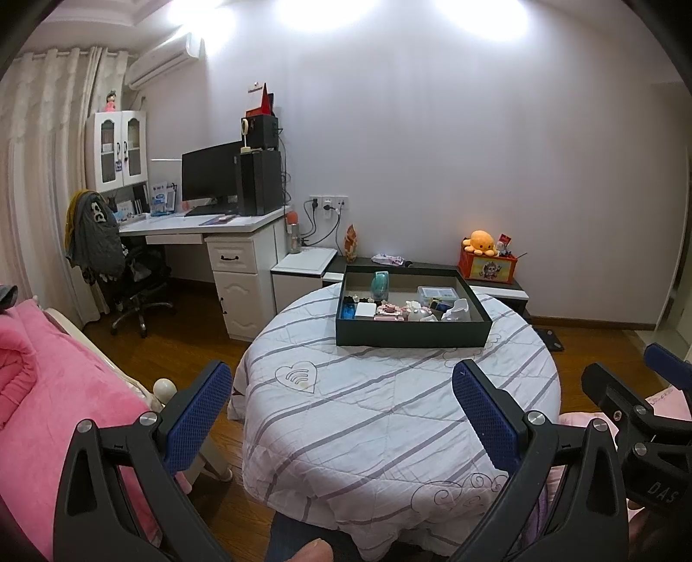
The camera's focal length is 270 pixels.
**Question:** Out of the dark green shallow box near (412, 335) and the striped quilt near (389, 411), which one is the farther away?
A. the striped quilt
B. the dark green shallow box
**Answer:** B

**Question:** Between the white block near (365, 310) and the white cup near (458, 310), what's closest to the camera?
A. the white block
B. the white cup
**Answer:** B

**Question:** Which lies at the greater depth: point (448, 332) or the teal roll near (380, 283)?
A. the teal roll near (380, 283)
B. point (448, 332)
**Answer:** A

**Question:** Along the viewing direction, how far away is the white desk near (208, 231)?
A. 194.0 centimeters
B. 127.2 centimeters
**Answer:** B

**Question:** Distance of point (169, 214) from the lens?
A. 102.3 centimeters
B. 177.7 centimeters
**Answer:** B

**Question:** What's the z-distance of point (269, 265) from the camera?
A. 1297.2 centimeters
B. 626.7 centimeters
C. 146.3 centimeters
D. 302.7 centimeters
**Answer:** C

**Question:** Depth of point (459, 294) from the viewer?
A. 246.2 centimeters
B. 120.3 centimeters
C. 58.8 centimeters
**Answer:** C

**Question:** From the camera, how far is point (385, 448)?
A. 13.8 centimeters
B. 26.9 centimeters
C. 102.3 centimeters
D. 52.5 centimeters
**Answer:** B

